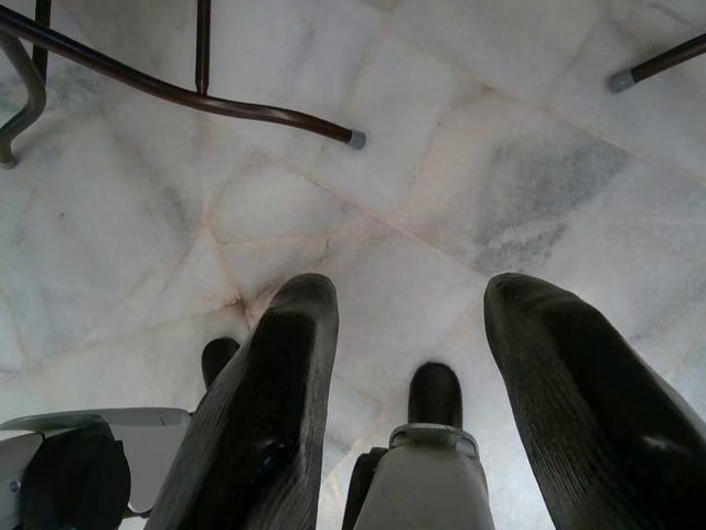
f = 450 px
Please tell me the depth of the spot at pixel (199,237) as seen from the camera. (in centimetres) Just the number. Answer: 70.9
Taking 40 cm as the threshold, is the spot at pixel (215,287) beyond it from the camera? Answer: Yep.
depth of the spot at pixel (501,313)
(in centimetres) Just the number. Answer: 9.3
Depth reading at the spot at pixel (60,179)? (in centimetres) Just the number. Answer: 77.7
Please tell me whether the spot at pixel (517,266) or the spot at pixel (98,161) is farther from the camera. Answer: spot at pixel (98,161)
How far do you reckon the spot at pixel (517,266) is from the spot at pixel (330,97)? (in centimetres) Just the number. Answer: 38.4
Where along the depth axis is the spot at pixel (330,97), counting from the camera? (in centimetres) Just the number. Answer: 70.0
